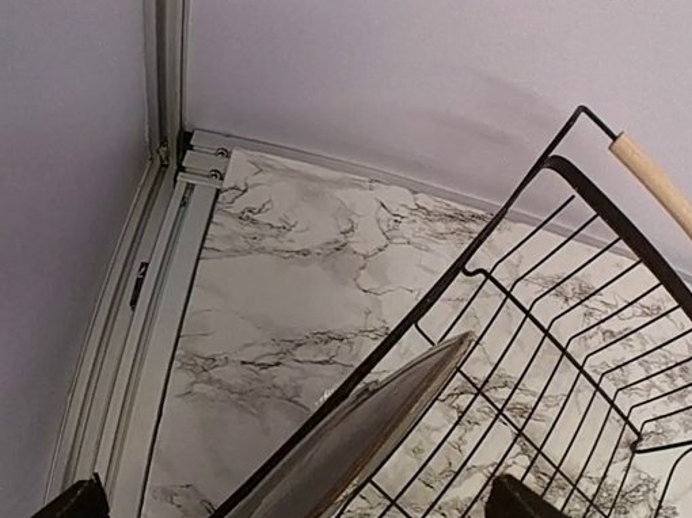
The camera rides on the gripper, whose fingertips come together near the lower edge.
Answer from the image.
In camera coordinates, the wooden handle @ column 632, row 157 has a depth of 253mm.
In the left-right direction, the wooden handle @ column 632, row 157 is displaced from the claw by 238mm to the right.
